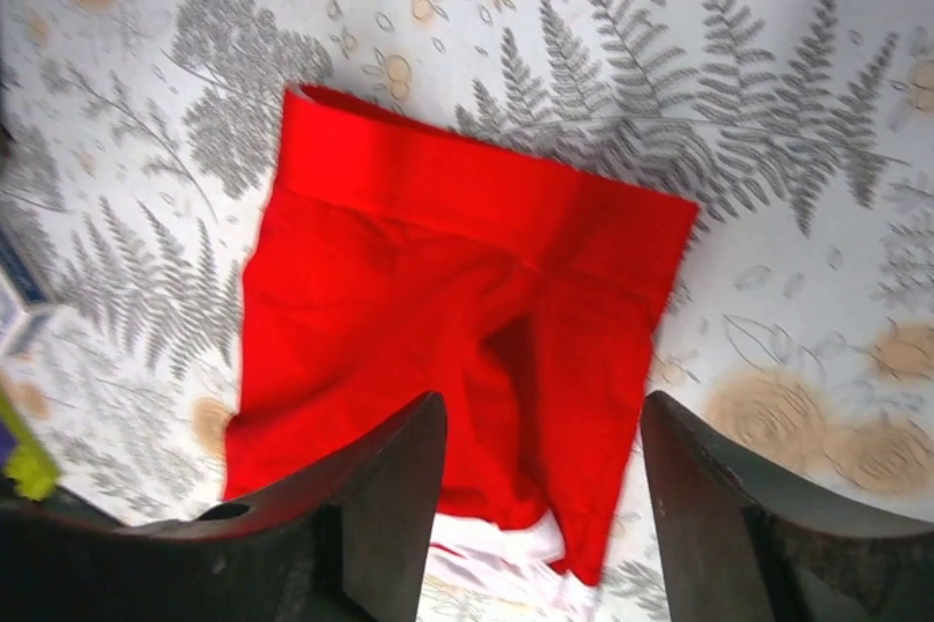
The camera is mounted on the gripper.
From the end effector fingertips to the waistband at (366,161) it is 12.9 cm.
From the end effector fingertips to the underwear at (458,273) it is 9.5 cm.
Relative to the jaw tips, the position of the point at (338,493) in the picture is lower.
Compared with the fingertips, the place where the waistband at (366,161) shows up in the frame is higher.
